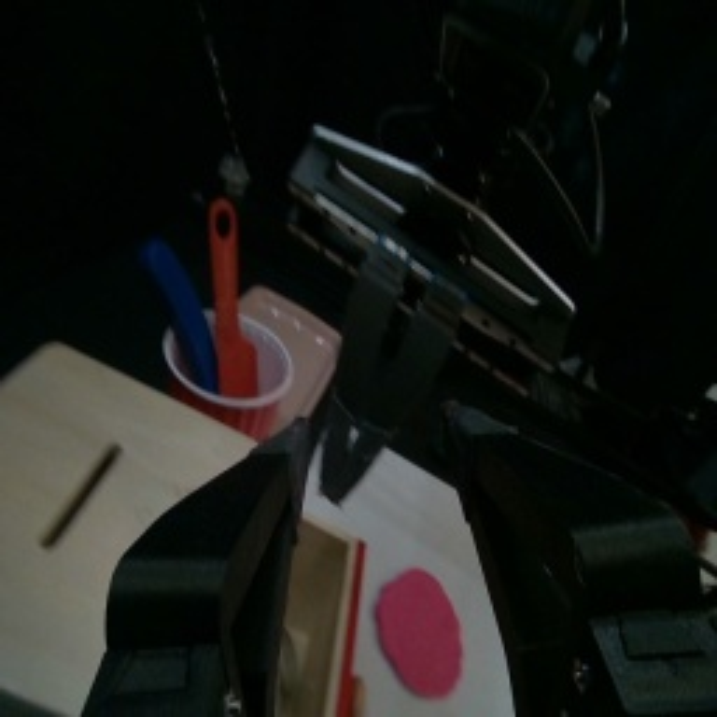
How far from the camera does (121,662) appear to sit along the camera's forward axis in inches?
2.72

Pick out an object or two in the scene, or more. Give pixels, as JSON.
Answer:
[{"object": "red knife", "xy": [225, 267]}, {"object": "blue knife", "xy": [175, 295]}]

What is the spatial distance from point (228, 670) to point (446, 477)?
430 millimetres

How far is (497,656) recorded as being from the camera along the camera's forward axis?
1.164ft

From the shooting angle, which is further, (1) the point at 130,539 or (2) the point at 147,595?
(1) the point at 130,539

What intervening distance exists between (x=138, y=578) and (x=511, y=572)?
3.35 inches

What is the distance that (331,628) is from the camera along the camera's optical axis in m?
0.250

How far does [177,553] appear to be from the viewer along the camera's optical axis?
0.075 m

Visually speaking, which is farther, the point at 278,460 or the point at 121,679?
the point at 278,460

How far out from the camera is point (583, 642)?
0.233 feet

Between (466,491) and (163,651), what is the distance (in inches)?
3.29

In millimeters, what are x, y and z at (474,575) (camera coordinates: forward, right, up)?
(401, 104, -146)

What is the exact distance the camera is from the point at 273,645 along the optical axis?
103mm

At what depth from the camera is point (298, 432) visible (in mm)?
130

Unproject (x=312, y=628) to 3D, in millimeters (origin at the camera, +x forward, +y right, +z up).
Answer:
(288, -32, -131)

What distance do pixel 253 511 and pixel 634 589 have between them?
0.069 m

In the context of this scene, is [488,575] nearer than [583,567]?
No

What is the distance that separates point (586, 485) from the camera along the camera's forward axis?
0.086 meters
